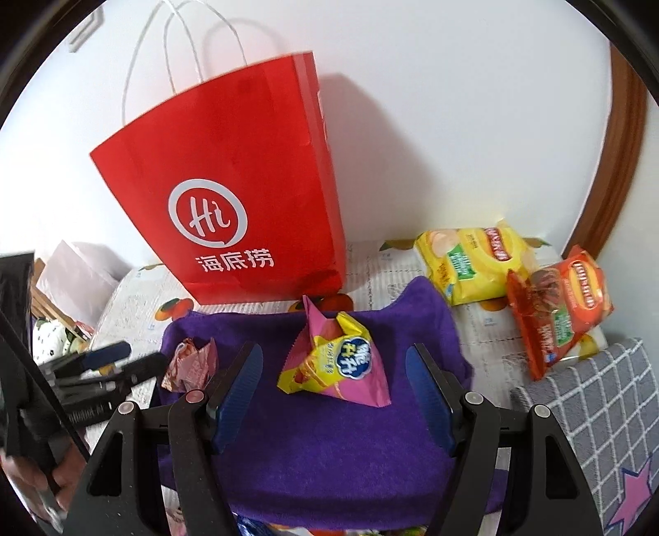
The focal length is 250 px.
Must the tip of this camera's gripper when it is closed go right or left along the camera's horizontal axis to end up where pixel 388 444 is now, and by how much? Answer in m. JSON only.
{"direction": "right", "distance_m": 0.048}

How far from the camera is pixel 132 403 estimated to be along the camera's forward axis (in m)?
0.062

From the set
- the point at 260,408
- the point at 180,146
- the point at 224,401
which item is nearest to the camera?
the point at 224,401

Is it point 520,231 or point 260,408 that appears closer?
point 260,408

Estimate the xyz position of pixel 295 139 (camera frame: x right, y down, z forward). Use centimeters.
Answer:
(-2.8, -10.2, 16.2)

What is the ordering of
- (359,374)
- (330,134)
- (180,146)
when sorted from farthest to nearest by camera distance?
(330,134) > (359,374) > (180,146)

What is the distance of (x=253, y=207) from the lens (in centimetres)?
20.7

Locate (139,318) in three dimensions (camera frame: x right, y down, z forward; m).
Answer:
(-0.339, 0.065, 0.341)

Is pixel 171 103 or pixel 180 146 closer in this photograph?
pixel 171 103

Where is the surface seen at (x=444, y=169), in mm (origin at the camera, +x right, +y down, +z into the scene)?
(145, -149, 292)

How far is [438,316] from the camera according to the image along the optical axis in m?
0.240

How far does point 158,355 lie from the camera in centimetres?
15.3

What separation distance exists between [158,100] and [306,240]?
0.283 m

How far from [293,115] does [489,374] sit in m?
0.298

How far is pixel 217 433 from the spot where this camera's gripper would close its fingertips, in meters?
0.078

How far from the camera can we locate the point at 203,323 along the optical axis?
0.917ft

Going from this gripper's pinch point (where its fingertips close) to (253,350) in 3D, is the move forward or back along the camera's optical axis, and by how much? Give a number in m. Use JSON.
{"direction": "back", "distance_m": 0.029}

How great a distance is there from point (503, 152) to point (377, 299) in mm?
274

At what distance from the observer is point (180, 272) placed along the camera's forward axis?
286mm

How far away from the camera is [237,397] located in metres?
0.080

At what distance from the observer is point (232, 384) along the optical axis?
0.080 meters

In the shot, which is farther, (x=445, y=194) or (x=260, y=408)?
(x=445, y=194)

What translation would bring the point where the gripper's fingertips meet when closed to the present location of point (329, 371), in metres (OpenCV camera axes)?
(-0.006, 0.040, 0.077)

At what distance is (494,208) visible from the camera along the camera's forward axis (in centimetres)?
32.9

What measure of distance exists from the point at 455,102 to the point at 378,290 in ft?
0.856

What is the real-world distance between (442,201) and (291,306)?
258 millimetres

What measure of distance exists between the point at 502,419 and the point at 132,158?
0.980 feet
